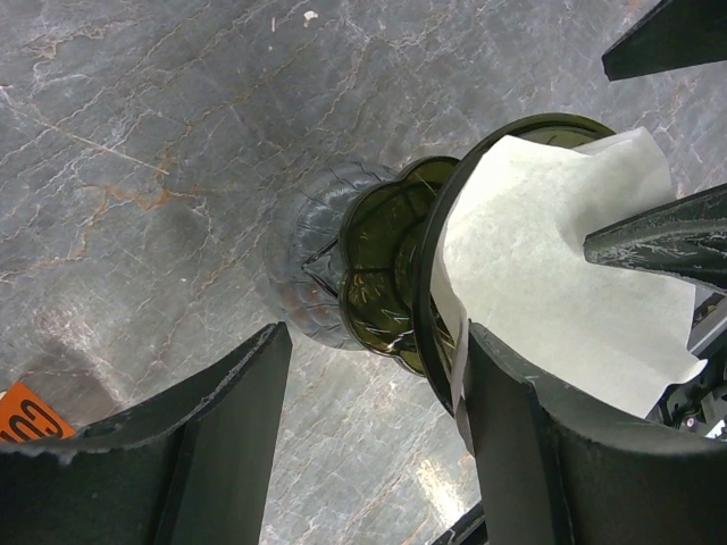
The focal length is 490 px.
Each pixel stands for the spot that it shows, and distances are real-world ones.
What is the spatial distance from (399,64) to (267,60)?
0.275 ft

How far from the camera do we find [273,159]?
0.284 meters

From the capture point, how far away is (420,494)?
0.345 m

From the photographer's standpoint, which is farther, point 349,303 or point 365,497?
point 365,497

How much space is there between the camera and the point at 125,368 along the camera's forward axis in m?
0.264

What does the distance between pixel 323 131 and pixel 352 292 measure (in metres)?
0.134

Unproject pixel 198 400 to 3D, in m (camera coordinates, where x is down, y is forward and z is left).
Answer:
(0.023, 0.088, 0.029)

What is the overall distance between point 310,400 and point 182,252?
0.117 meters

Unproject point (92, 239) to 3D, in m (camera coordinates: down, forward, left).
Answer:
(-0.017, 0.252, 0.137)

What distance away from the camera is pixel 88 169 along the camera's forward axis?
9.79 inches

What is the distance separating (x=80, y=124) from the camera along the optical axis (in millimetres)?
246

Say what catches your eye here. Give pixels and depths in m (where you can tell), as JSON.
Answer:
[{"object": "clear glass cup", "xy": [304, 274]}, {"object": "filter", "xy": [561, 261], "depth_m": 0.166}]

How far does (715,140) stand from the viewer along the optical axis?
0.437 m

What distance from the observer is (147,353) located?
267 millimetres

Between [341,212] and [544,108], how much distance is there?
7.01 inches

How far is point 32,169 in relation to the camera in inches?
9.44

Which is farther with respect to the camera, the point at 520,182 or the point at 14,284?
the point at 14,284

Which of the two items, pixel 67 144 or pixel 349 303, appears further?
pixel 67 144
